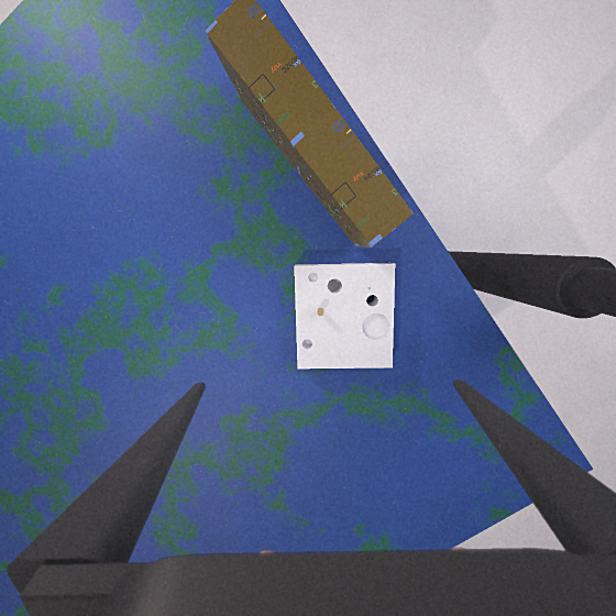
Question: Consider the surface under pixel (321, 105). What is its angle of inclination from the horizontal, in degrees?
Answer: 0 degrees.

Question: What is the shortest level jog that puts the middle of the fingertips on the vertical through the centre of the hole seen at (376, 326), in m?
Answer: 0.102 meters.

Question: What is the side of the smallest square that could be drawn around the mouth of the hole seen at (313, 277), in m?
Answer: 0.014 meters.

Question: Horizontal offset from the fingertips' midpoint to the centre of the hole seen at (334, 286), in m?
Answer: 0.020 meters.

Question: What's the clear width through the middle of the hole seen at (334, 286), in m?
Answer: 0.021 meters.

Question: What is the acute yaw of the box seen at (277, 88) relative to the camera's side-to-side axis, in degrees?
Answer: 51 degrees.

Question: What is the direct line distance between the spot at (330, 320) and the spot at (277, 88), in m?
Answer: 0.287 meters.

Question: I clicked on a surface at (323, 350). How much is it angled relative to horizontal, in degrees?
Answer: 0 degrees.

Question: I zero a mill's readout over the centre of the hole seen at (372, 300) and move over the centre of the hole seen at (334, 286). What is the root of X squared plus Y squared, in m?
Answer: 0.059 meters.

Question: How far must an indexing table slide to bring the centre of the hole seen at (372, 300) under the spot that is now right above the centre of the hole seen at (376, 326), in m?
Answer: 0.039 meters.

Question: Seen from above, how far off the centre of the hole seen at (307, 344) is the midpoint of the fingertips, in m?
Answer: 0.091 meters.

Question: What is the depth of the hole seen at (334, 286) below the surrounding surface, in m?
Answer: 0.020 meters.

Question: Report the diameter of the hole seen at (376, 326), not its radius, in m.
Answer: 0.040 meters.

